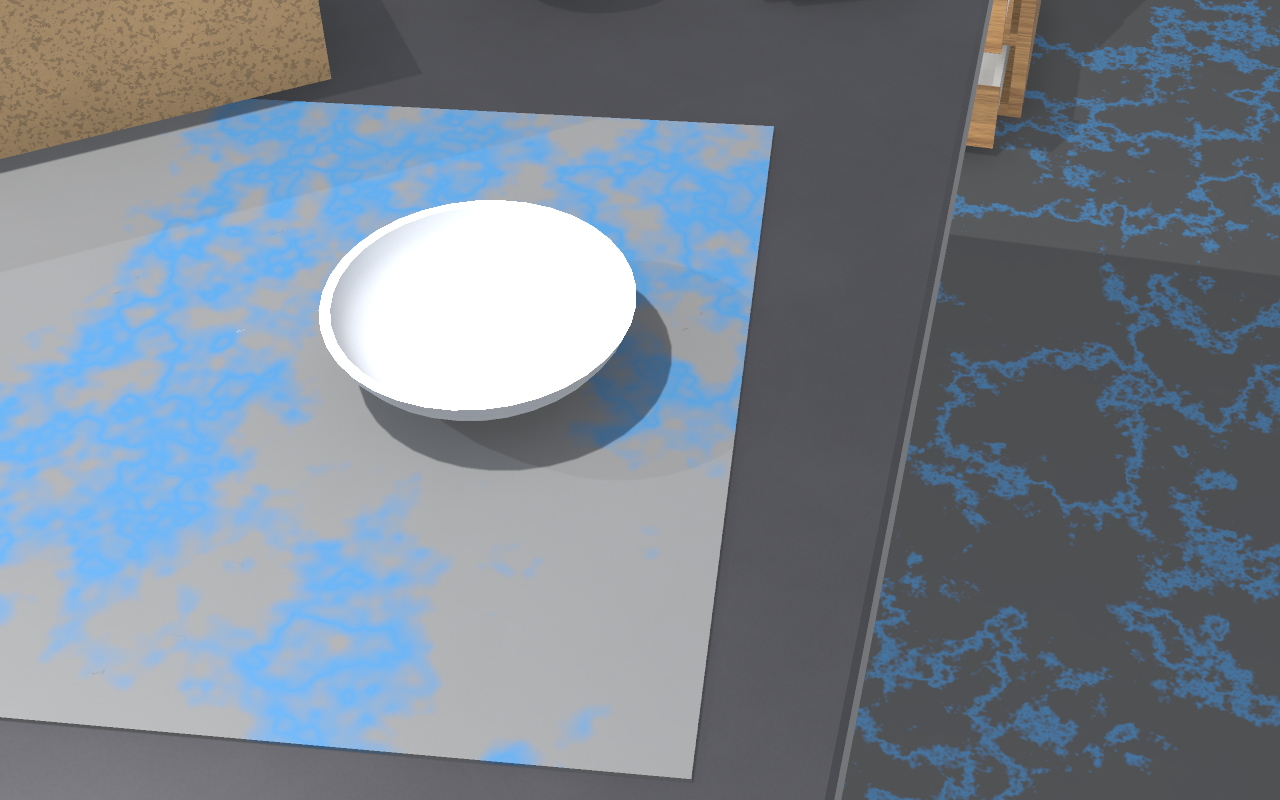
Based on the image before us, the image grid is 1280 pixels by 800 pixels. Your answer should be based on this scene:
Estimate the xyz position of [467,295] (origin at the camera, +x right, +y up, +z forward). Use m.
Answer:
(-0.049, 0.030, 0.543)

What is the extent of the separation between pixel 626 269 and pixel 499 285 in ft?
0.138

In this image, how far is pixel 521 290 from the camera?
543mm

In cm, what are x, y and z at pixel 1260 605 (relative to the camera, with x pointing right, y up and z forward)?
(53.2, -17.6, 164.2)

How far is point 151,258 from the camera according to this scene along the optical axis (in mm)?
565

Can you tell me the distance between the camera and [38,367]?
0.532 metres

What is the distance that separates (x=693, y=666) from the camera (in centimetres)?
45.2

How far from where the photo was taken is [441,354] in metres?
0.526

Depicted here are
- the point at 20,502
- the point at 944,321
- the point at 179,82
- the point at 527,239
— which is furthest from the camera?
the point at 944,321

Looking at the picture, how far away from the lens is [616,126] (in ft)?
1.987

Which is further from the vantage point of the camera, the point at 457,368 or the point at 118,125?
the point at 118,125

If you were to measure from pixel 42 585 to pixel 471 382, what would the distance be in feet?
0.401

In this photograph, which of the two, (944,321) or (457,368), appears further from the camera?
(944,321)

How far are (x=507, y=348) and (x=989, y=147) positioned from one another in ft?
5.359

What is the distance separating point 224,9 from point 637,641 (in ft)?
0.859

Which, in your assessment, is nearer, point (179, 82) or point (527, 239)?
point (527, 239)

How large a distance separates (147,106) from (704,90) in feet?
0.584

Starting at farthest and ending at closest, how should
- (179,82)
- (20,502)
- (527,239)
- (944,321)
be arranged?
1. (944,321)
2. (179,82)
3. (527,239)
4. (20,502)

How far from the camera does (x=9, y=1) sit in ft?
1.867

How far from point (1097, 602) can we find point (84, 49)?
1235 mm

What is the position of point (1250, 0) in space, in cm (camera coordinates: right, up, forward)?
(73.6, 48.2, 231.0)

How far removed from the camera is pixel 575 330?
0.530 metres

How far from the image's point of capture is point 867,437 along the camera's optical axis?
506 millimetres
